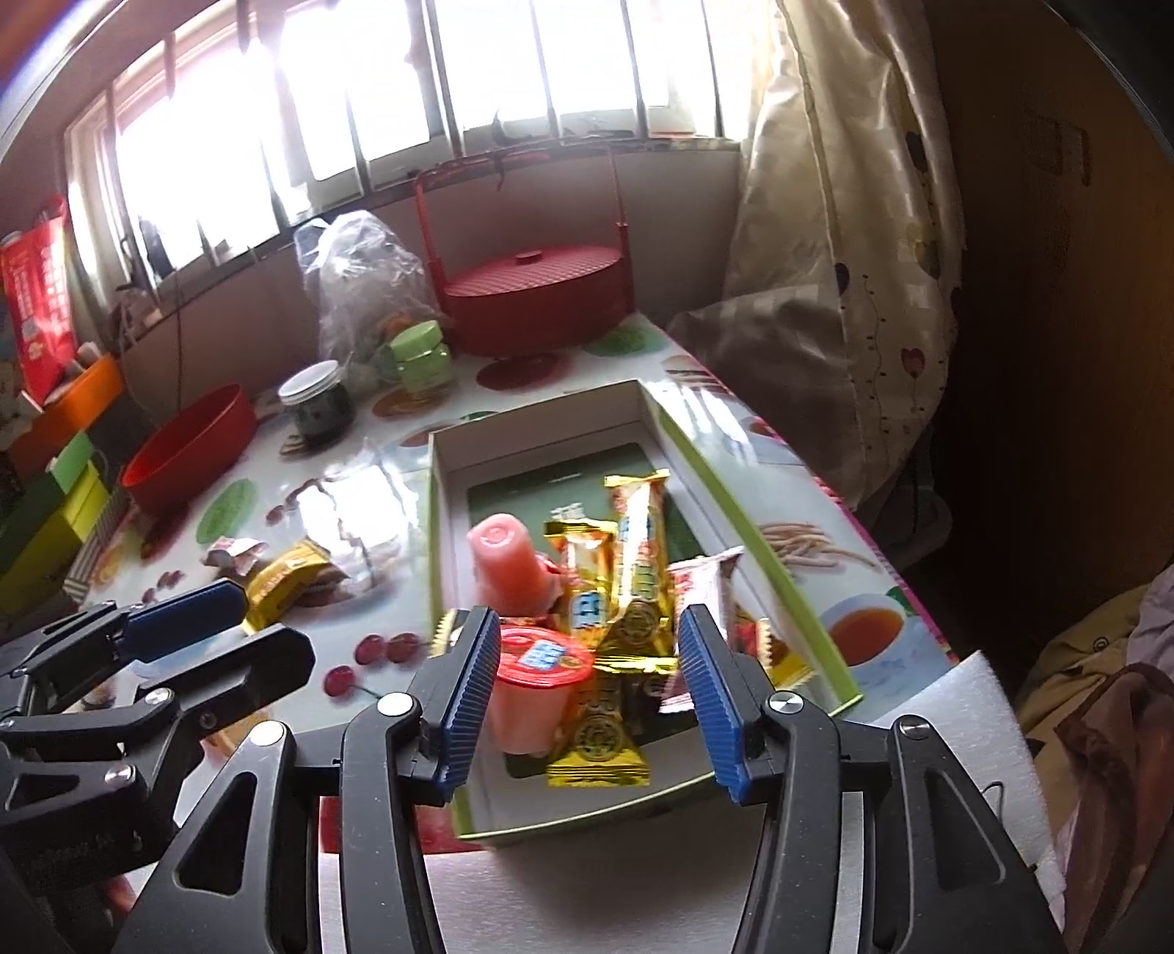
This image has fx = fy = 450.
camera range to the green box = 21.4 cm
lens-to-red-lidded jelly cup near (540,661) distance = 15.2 cm
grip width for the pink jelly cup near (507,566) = 5.5 cm
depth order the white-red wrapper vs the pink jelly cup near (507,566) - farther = the pink jelly cup
